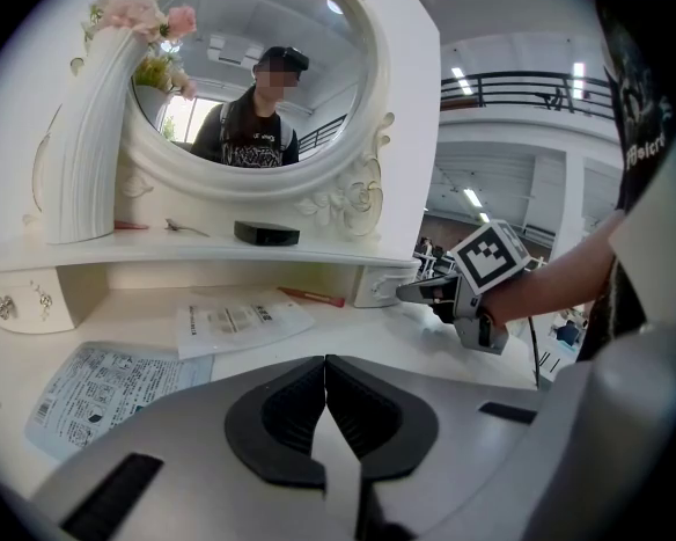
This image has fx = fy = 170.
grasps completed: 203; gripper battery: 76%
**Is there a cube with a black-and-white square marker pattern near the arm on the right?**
Yes, there is.

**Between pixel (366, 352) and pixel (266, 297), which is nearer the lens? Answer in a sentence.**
Between pixel (266, 297) and pixel (366, 352), the one closer to the camera is pixel (366, 352).

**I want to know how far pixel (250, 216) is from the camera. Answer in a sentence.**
Pixel (250, 216) has a depth from the camera of 9.7 in.

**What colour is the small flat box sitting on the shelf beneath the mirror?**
Black

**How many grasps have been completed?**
203 grasps have been completed.

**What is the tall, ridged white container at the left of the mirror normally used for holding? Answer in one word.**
Flowers

